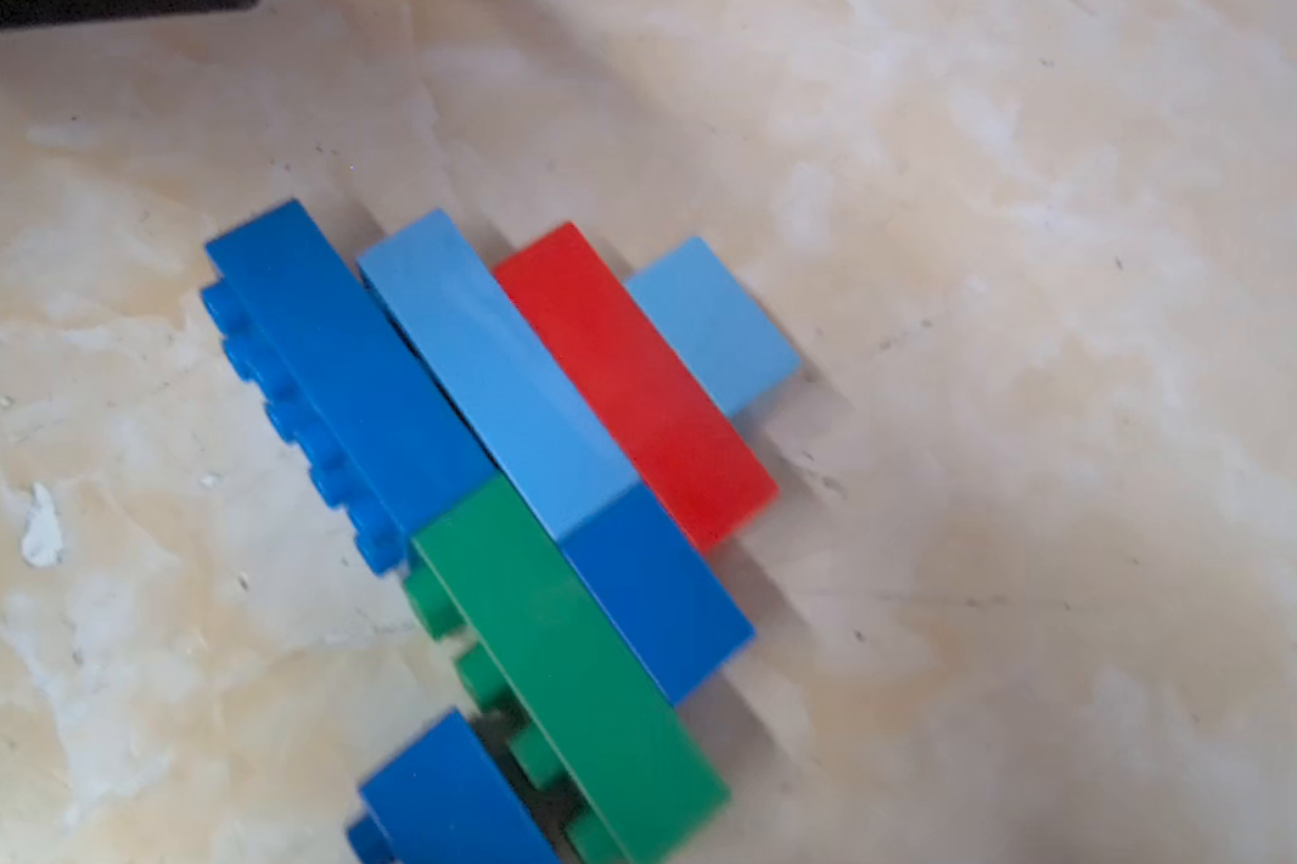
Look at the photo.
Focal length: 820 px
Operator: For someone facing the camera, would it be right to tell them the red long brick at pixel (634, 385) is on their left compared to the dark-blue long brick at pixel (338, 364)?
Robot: yes
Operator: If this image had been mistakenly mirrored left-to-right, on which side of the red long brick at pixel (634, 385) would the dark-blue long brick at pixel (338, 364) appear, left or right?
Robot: right
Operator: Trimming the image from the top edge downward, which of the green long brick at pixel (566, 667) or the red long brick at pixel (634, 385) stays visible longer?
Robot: the green long brick
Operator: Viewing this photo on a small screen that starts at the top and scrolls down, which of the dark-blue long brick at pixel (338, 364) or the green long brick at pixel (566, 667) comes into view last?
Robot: the green long brick
